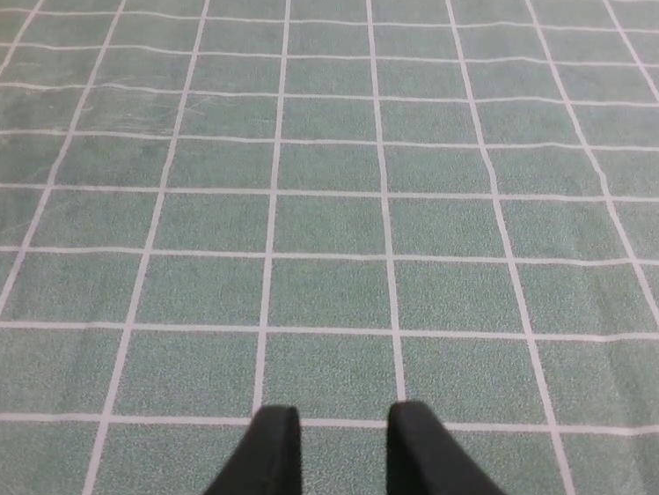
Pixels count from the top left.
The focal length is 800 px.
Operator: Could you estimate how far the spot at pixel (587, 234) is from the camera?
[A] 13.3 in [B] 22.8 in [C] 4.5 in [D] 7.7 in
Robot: A
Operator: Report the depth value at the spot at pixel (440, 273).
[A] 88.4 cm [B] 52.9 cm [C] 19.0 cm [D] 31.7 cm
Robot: D
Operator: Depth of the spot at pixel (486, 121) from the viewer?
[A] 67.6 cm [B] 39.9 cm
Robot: B
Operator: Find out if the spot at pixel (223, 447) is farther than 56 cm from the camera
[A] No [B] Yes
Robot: A
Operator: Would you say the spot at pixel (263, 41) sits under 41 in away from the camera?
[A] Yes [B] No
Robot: A
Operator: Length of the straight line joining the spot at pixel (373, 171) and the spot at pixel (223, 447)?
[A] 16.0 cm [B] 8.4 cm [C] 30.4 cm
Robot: A
